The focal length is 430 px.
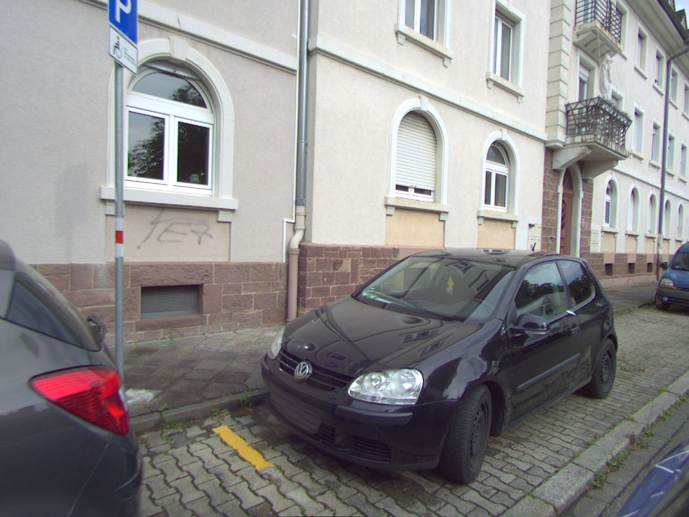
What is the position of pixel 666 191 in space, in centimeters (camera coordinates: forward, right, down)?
(1974, 1431, -288)

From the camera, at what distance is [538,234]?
11.7 metres

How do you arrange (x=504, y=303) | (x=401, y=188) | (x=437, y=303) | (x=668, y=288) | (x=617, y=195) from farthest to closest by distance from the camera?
(x=617, y=195), (x=668, y=288), (x=401, y=188), (x=437, y=303), (x=504, y=303)

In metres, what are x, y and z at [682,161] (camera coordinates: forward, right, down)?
(21.93, 16.67, -4.60)

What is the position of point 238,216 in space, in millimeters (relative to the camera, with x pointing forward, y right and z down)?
(5966, -1505, -567)

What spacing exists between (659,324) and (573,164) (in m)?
5.73

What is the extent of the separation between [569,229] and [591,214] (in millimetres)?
1306

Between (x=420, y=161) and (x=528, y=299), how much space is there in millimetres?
4829

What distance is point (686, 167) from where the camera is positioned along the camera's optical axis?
75.6ft

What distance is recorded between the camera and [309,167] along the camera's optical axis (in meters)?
6.57

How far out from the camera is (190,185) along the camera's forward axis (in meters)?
5.67

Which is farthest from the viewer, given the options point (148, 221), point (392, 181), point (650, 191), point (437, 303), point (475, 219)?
point (650, 191)

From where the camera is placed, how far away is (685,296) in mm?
10648

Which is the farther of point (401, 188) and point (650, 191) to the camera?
point (650, 191)

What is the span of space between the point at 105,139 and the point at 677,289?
41.7ft

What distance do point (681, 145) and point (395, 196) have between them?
21.1 m

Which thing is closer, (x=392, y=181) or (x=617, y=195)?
(x=392, y=181)

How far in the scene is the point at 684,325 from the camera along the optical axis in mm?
9120

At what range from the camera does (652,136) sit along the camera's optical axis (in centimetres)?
1828

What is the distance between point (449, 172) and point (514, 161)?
2915 millimetres

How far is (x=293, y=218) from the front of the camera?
6.60m

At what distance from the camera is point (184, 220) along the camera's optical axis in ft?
18.0

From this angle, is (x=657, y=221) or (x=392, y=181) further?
(x=657, y=221)
